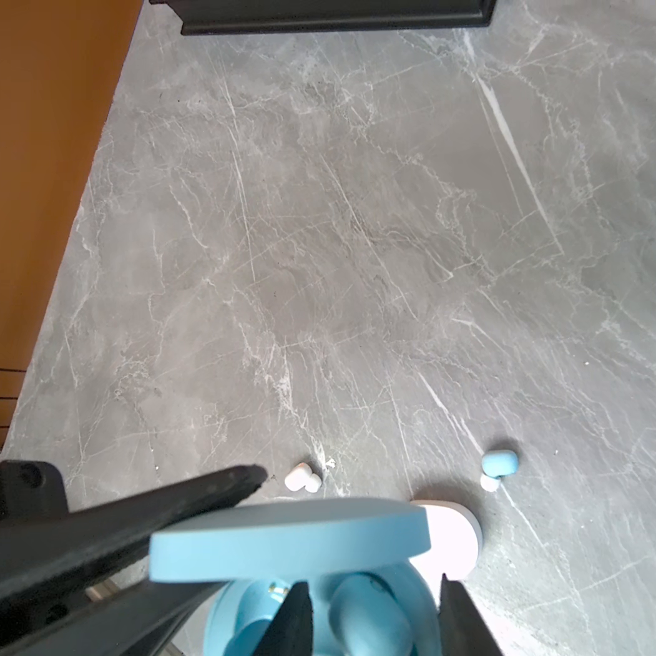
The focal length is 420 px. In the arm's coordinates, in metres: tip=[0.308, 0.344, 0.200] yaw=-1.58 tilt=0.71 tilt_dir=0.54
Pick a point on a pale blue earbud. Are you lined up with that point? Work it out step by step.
Pale blue earbud: pixel (372, 632)
Where the gripper would land if it went straight down: (387, 598)
Offset right in the picture ≈ -0.002 m
Offset up in the picture ≈ -0.005 m
Picture right, in the arm's axes = (cos(yaw), sin(yaw)) = (cos(-1.58), sin(-1.58)) = (-0.009, -1.000)
Picture up, in the arm's axes = (-sin(yaw), cos(yaw)) = (1.000, -0.009)
Move = offset right × picture right + offset up × picture up = -0.002 × (-0.009, -1.000) + (-0.005) × (1.000, -0.009) = (-0.005, 0.002) m
Goal = tip + move = (0.308, 0.344) + (-0.005, 0.002) = (0.303, 0.346) m
Distance to move = √((-0.005)² + 0.002²) = 0.005 m
Lined up (within 0.02 m)? 0.005 < 0.02, so yes
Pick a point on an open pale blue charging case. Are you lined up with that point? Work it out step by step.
Open pale blue charging case: pixel (238, 641)
Where the gripper would land if it went straight down: (387, 598)
Offset right in the picture ≈ -0.041 m
Offset up in the picture ≈ -0.015 m
Picture right, in the arm's axes = (cos(yaw), sin(yaw)) = (cos(-1.58), sin(-1.58)) = (-0.009, -1.000)
Picture up, in the arm's axes = (-sin(yaw), cos(yaw)) = (1.000, -0.009)
Move = offset right × picture right + offset up × picture up = -0.041 × (-0.009, -1.000) + (-0.015) × (1.000, -0.009) = (-0.015, 0.041) m
Goal = tip + move = (0.308, 0.344) + (-0.015, 0.041) = (0.293, 0.385) m
Distance to move = √((-0.015)² + 0.041²) = 0.044 m
Lined up (within 0.02 m)? 0.044 ≥ 0.02, so no
